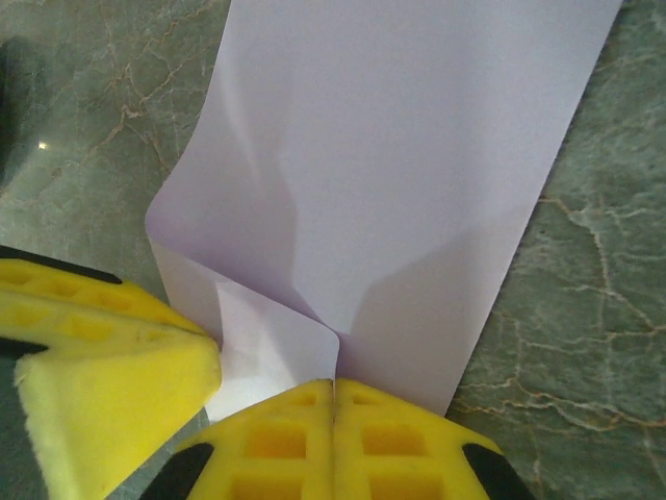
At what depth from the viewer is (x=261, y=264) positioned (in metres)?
0.108

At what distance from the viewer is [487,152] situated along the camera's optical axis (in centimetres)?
7.7

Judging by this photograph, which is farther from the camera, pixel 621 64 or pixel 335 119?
pixel 335 119

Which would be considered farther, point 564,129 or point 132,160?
point 132,160

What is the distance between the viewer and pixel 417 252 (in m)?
0.084

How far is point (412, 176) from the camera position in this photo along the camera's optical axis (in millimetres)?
85

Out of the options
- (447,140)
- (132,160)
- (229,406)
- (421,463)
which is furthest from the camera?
(132,160)

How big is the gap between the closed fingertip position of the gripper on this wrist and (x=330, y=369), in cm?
0.7

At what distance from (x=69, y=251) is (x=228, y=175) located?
0.342 ft

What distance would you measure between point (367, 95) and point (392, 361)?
59 mm

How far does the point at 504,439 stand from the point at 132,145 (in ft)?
0.478

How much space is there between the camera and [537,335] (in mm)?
72

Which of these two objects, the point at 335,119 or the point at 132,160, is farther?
the point at 132,160

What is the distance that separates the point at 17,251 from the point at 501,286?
0.121 meters

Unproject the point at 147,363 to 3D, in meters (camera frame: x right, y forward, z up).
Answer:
(-0.039, 0.082, -0.024)

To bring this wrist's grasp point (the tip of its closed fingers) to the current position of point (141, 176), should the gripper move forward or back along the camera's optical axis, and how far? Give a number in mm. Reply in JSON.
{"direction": "forward", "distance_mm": 49}

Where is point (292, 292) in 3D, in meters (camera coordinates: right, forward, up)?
(-0.011, 0.102, -0.011)

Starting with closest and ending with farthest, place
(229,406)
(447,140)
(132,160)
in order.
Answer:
(447,140) < (229,406) < (132,160)

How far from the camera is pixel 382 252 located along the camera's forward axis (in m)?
0.089

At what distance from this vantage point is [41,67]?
0.191 m

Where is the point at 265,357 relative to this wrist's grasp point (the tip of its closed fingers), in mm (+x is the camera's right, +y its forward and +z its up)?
(-18, 8, 8)

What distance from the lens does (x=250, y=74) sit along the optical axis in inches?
4.41

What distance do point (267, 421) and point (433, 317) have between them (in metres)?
0.037

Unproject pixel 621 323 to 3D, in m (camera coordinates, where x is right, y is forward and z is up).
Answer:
(0.046, 0.065, -0.012)

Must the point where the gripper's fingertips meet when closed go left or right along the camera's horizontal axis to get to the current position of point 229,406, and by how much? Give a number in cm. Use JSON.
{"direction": "left", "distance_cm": 2.9}

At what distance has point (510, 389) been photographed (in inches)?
2.93
